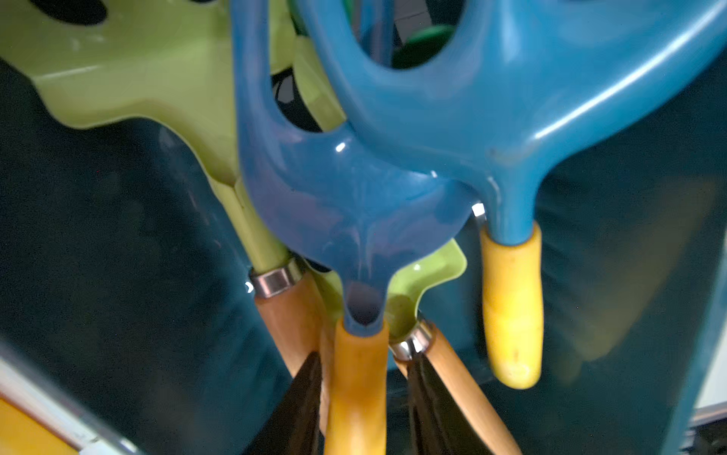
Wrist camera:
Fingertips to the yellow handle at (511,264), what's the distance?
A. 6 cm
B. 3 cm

A

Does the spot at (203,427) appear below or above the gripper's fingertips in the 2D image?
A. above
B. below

B

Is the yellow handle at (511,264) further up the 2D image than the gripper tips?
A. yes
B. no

A

